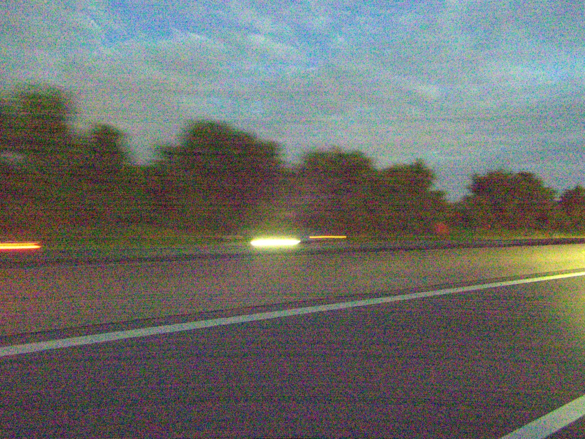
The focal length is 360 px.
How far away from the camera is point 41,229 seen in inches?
968

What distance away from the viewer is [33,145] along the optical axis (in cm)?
2582

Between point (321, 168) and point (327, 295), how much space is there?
94.0ft

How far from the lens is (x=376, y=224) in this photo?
40174 millimetres

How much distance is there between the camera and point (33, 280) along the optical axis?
458cm

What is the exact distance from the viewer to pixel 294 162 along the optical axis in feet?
121

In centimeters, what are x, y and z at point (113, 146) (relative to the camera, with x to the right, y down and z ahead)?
(-1398, -544, 2803)

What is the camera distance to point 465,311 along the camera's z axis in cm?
597

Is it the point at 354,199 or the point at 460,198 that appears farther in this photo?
the point at 460,198

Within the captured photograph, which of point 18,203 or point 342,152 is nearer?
point 18,203

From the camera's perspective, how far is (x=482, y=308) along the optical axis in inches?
241

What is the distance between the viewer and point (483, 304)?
21.4ft

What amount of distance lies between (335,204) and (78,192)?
22651 mm

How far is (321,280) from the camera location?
6894mm

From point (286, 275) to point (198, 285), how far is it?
5.24ft

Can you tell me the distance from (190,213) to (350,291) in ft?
80.1

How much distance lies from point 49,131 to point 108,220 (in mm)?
7157

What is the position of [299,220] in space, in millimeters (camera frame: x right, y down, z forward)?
(656, 113, 35362)

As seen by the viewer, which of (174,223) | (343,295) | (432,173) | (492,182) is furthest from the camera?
(492,182)

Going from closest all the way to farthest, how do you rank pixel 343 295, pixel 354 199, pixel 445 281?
pixel 343 295, pixel 445 281, pixel 354 199

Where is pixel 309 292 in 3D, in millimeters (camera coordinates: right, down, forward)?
(313, 1294, 6618)

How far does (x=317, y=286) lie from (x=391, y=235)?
3538 centimetres

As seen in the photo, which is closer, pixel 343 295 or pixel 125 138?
pixel 343 295
